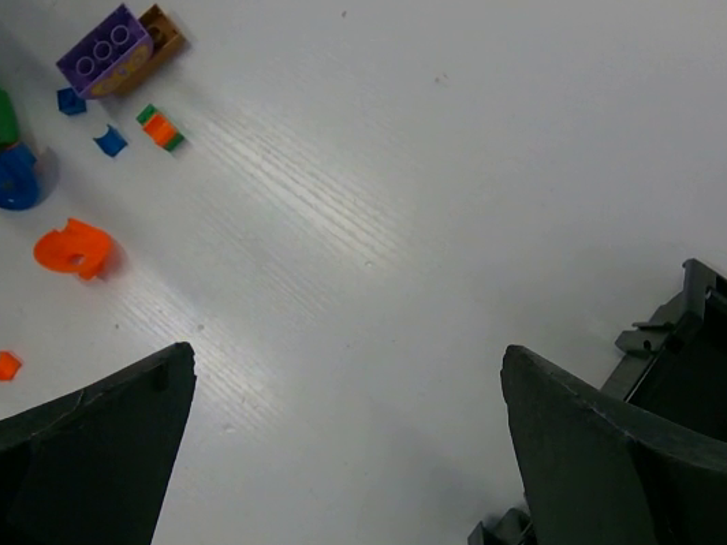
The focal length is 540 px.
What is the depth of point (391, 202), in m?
0.355
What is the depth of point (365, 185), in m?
0.358
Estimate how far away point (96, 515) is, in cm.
9.7
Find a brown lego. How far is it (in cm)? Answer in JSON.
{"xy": [167, 38], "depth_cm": 37.9}
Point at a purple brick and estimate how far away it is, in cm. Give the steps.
Location: (118, 45)
Endpoints: (72, 88), (141, 26)
Span in the image = √((141 − 72)² + (88 − 26)²) = 93 px
True span ≈ 6.3 cm
Distance from the camera = focal length × true span ÷ span in the image = 540 × 6.3 ÷ 93 = 36.6 cm
